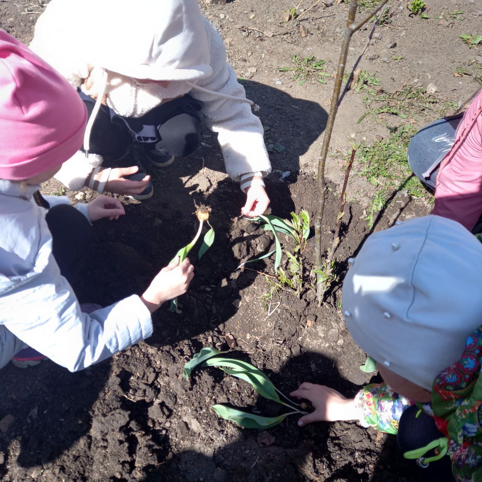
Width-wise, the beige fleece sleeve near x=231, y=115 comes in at 0.11 m.
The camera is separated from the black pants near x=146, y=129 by 1.42 m.
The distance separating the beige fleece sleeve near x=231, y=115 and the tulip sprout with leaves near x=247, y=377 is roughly 0.60 m.
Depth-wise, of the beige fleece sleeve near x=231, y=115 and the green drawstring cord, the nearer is the green drawstring cord.
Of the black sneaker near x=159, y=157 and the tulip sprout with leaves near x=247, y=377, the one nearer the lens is the tulip sprout with leaves.
